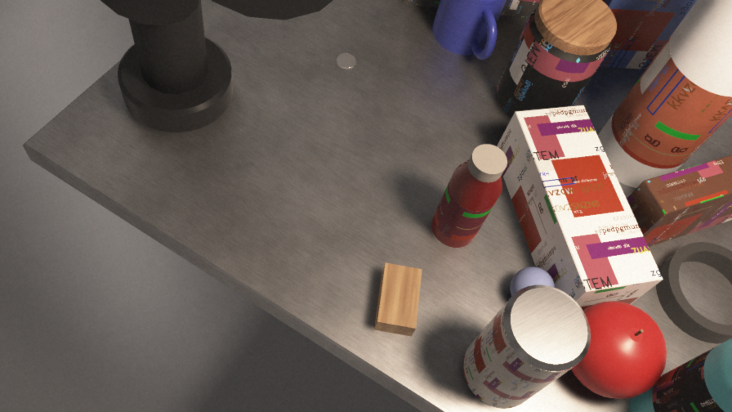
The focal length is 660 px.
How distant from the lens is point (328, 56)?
742 millimetres

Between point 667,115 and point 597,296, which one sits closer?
point 597,296

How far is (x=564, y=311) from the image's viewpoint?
0.488 metres

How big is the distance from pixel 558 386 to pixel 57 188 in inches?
42.42

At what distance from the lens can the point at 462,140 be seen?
0.708 metres

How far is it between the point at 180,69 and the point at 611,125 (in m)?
0.440

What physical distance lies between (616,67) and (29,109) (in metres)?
1.168

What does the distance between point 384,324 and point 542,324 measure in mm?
147

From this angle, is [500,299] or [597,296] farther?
[500,299]

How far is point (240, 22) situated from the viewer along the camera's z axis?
750 mm

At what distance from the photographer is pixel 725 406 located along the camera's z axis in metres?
0.469

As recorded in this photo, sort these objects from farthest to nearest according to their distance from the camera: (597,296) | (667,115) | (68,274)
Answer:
(68,274) → (667,115) → (597,296)

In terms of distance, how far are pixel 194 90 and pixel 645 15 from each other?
0.487 metres

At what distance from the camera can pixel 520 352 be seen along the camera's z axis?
1.540 feet

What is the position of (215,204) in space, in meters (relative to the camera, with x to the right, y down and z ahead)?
(-0.144, -0.001, 0.630)

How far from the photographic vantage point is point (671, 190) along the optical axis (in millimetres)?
599

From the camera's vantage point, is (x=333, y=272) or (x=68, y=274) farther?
(x=68, y=274)

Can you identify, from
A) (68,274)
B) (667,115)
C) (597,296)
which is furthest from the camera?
(68,274)

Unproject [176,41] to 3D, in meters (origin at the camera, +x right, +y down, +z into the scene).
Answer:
(-0.168, -0.146, 0.587)

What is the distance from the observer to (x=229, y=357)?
1.184 m

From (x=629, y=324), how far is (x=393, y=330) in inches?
7.75

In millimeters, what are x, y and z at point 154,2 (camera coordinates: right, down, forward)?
(-168, -162, 526)

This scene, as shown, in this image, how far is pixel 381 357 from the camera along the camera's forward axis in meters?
0.578
